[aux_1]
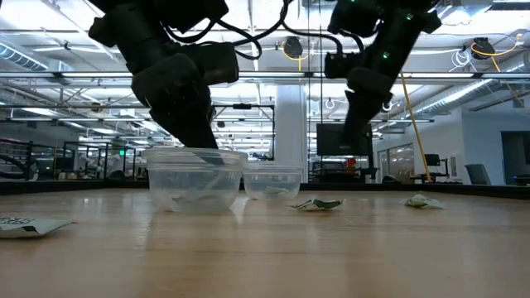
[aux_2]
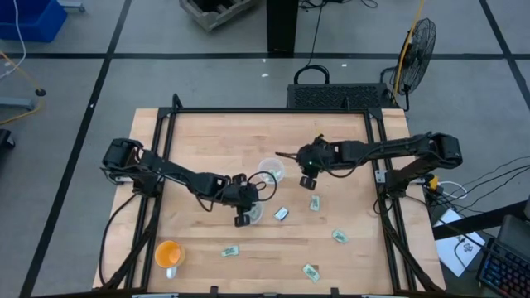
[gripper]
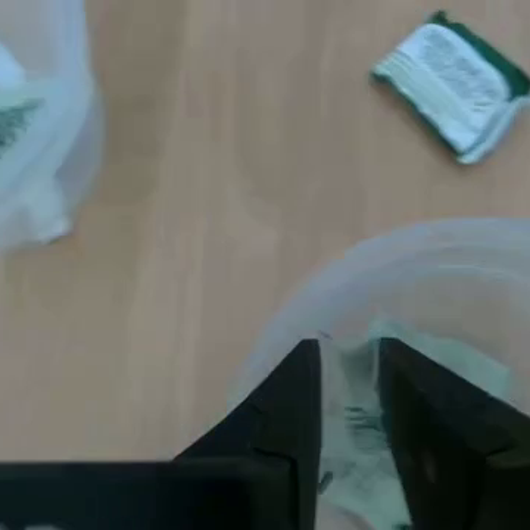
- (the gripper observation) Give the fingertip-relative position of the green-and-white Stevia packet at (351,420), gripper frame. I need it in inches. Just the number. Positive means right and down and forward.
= [0.2, 1.4, 0.9]
